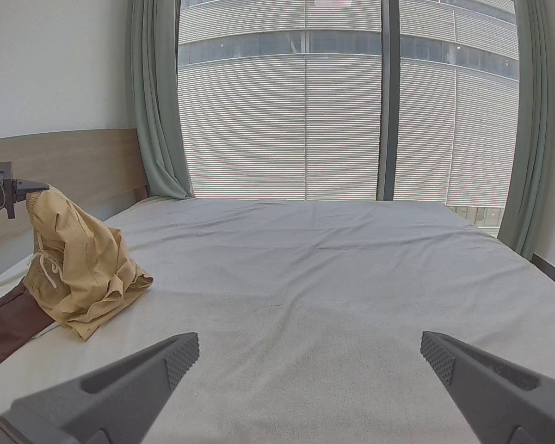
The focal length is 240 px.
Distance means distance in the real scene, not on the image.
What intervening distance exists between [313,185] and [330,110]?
0.495 m

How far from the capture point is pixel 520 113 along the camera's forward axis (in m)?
0.955

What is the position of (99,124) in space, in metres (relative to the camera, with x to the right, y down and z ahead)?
(-1.090, -0.571, 1.218)

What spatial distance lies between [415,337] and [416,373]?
89 millimetres

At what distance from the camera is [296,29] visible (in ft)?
4.097

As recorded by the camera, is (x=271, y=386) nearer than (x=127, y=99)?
Yes

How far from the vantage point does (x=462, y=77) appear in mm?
1077

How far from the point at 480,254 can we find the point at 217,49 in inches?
70.95

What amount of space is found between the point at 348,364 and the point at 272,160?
1.344 m

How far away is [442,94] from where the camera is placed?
3.756 ft

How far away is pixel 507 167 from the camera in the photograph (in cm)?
116.9

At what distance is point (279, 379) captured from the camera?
13.83 inches

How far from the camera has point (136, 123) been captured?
141.0cm

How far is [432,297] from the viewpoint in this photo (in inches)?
19.49

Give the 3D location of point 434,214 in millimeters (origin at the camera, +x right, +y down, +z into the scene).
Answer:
(815, -34, 1087)

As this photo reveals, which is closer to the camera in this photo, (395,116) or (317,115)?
(395,116)

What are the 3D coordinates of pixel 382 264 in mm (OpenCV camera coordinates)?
(315, 130, 674)

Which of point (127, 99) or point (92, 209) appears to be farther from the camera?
point (127, 99)

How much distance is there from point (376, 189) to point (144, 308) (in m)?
1.440

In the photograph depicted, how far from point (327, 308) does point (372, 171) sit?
1216 millimetres

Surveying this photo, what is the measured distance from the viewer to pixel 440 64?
3.570 ft
